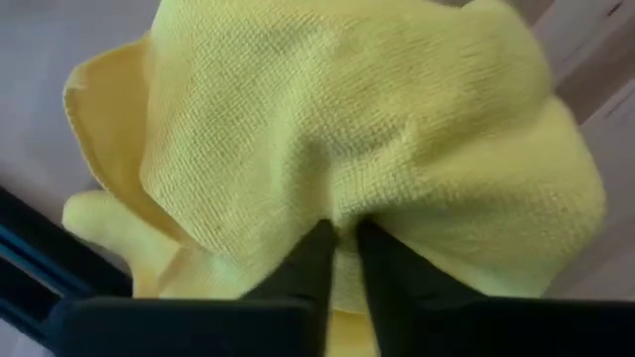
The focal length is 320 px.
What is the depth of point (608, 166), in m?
0.139
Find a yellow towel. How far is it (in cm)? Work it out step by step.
Position in the image: (288, 113)
Endpoints: (85, 156), (588, 156)
Size in the image = 588 - 85 = 503 px
Actual size: about 17.2 cm
Depth = focal length * actual size / size in the image = 320 * 17.2 / 503 = 10.9 cm
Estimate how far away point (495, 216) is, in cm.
9.0
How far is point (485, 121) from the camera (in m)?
0.092
